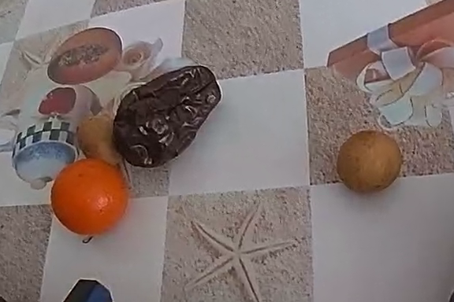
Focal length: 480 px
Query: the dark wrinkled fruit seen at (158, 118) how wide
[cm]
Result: 3
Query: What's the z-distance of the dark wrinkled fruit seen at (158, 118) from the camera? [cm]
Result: 20
